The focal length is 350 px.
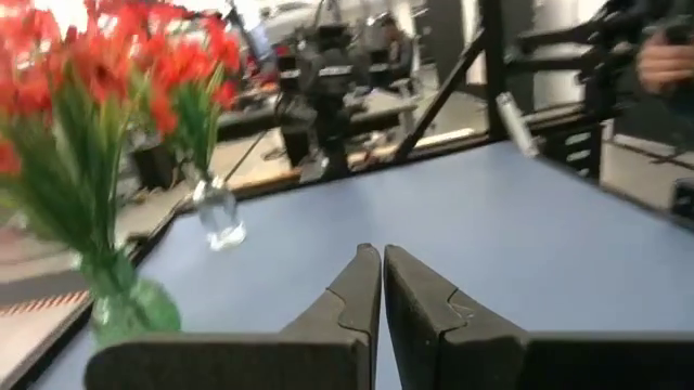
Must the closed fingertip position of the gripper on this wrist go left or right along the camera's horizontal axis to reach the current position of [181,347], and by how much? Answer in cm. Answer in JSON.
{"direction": "left", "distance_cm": 2.7}

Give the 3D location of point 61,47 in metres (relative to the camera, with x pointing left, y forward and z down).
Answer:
(0.218, 0.262, -0.114)

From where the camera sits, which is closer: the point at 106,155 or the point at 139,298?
the point at 106,155

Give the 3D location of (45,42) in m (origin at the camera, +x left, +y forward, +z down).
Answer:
(0.229, 0.260, -0.117)

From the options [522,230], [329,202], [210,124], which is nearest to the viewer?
[522,230]

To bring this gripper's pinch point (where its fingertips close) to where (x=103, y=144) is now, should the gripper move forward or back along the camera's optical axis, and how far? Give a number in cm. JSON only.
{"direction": "forward", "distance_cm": 17.5}

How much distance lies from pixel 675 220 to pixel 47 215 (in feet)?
2.07

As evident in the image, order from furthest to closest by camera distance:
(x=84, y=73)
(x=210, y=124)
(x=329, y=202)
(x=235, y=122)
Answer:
(x=235, y=122) → (x=329, y=202) → (x=210, y=124) → (x=84, y=73)

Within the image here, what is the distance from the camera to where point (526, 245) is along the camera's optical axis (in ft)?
1.35

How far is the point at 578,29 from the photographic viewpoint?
757 mm

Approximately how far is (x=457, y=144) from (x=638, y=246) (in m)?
0.45

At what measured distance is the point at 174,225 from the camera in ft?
2.28

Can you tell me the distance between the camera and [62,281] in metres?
2.44

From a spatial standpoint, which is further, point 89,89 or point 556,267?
point 556,267

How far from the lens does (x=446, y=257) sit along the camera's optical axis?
423 millimetres

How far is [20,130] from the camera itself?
0.856 ft

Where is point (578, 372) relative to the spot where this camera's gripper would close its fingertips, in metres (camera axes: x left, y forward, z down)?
(-0.013, -0.074, -0.001)

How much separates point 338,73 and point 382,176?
0.23 meters

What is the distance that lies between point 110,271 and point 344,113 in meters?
0.51

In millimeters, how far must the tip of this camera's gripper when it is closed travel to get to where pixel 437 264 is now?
323

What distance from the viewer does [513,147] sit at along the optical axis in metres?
0.71

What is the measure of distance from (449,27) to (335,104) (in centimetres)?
350.6

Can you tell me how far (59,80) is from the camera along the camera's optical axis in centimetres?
25.7

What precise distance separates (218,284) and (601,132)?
847 millimetres

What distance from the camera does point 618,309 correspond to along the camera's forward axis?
303mm

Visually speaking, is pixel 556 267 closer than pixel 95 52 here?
No

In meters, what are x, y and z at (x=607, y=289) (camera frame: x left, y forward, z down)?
(-0.241, 0.325, 0.086)
